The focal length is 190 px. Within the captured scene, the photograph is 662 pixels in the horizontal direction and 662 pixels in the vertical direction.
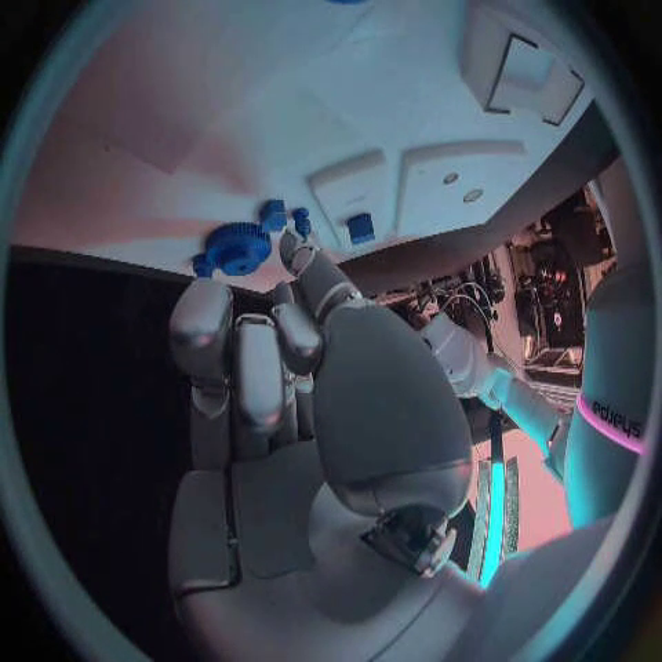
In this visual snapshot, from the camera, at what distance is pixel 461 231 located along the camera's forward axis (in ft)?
0.780

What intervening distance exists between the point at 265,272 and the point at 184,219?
0.447 feet

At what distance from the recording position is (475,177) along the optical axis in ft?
0.355

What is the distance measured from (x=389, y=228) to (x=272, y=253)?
134 mm

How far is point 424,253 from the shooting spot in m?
0.318

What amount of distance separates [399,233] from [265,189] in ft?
0.554

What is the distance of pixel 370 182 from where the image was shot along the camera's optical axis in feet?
0.378

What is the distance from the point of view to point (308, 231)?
14.0cm

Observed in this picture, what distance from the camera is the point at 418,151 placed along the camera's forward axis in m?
0.094

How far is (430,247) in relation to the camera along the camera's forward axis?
293 mm

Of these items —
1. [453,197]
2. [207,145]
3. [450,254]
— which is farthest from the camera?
[450,254]

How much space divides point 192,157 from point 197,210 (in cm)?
3.9

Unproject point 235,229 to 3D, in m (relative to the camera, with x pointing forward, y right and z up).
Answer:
(0.128, -0.072, 0.064)

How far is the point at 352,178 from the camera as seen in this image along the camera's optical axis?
4.24 inches

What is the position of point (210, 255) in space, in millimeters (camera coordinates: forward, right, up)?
(133, -98, 50)

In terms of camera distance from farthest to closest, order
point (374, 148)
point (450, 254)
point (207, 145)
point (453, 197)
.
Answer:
point (450, 254)
point (453, 197)
point (374, 148)
point (207, 145)

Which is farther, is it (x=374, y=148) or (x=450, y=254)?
(x=450, y=254)

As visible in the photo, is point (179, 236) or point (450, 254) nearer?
point (179, 236)

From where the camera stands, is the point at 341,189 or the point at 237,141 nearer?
the point at 237,141

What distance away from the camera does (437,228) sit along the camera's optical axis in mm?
211

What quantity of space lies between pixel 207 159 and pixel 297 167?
5.2 cm

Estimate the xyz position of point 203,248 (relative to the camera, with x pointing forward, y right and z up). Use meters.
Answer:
(0.140, -0.111, 0.059)

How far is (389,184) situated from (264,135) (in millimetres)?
95
